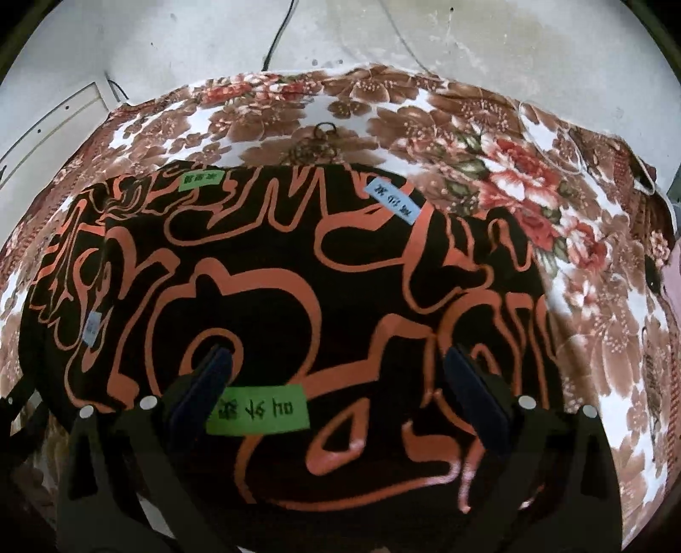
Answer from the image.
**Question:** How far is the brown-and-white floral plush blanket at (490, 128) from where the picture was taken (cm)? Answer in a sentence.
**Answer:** The brown-and-white floral plush blanket at (490, 128) appears at a camera distance of 38.1 cm.

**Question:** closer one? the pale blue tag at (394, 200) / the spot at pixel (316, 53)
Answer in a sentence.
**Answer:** Of the pale blue tag at (394, 200) and the spot at pixel (316, 53), the shallower in depth is the pale blue tag at (394, 200).

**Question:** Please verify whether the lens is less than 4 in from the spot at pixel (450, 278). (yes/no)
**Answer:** No.

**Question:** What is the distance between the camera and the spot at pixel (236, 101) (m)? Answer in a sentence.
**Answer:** From where the picture was taken, the spot at pixel (236, 101) is about 0.457 m away.

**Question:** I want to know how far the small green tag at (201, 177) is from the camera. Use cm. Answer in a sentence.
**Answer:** The small green tag at (201, 177) lies at roughly 21.6 cm from the camera.

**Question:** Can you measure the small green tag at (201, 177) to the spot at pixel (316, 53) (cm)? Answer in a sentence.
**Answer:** The distance of the small green tag at (201, 177) from the spot at pixel (316, 53) is about 52.1 cm.

